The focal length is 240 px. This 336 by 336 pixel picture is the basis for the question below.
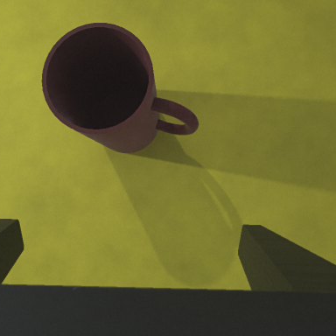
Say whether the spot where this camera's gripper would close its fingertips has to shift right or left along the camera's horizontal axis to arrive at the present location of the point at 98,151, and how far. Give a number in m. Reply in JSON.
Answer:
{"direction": "left", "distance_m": 0.060}

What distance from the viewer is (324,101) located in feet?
0.844

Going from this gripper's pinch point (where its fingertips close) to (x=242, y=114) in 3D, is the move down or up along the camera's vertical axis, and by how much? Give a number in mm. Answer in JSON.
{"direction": "up", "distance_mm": 87}

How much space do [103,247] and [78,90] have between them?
0.526 ft

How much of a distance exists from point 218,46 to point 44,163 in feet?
0.754

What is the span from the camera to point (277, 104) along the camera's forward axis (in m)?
0.257

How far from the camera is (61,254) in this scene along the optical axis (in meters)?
0.250

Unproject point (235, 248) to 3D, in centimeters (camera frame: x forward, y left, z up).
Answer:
(25.0, -7.0, -8.4)

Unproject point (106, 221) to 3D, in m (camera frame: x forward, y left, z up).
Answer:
(0.252, 0.066, -0.058)

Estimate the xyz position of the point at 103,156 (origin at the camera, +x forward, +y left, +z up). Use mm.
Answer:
(255, 70, 12)

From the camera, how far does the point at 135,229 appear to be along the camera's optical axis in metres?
0.251

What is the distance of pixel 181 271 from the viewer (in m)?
0.249

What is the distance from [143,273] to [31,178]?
159 millimetres

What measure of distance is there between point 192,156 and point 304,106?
0.420ft

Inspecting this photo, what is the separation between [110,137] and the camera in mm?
162

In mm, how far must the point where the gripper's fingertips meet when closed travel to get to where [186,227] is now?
154

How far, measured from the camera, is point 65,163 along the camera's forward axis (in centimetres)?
25.5

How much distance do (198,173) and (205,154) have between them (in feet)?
0.070

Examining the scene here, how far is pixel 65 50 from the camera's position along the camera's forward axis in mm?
156

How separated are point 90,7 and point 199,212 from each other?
25.9 centimetres

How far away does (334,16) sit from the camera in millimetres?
262
